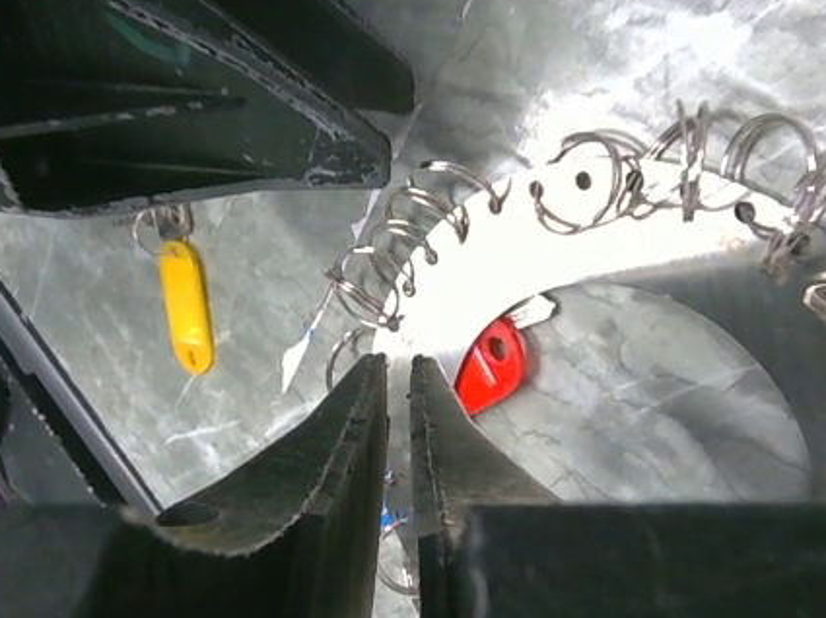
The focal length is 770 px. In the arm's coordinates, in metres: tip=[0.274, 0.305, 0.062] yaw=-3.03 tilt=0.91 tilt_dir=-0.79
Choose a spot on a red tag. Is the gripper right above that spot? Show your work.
Red tag: at (492, 370)
Where the gripper would land: (518, 325)
Gap right in the image ≈ -0.005 m
Gap up in the image ≈ -0.011 m
Image right, in the arm's axes = (cos(yaw), sin(yaw)) = (cos(-3.03), sin(-3.03)) = (-0.994, -0.111)
Image up, in the arm's axes = (-sin(yaw), cos(yaw)) = (0.111, -0.994)
Move = gap right * image right + gap up * image up = -0.005 * (-0.994, -0.111) + (-0.011) * (0.111, -0.994) = (0.004, 0.011) m
Target = tip + move = (0.274, 0.305) + (0.004, 0.011) = (0.278, 0.316) m
Distance to move = sqrt(0.004^2 + 0.011^2) = 0.012 m
Lined up (within 0.02 m)? 0.012 < 0.02, so yes
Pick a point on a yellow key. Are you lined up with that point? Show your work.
Yellow key: at (181, 271)
Where the gripper would land: (518, 325)
Gap right in the image ≈ -0.135 m
Gap up in the image ≈ -0.003 m
Image right, in the arm's axes = (cos(yaw), sin(yaw)) = (cos(-3.03), sin(-3.03)) = (-0.994, -0.111)
Image up, in the arm's axes = (-sin(yaw), cos(yaw)) = (0.111, -0.994)
Move = gap right * image right + gap up * image up = -0.135 * (-0.994, -0.111) + (-0.003) * (0.111, -0.994) = (0.134, 0.018) m
Target = tip + move = (0.274, 0.305) + (0.134, 0.018) = (0.408, 0.323) m
Distance to move = sqrt(0.134^2 + 0.018^2) = 0.135 m
Lined up (within 0.02 m)? 0.135 >= 0.02, so no
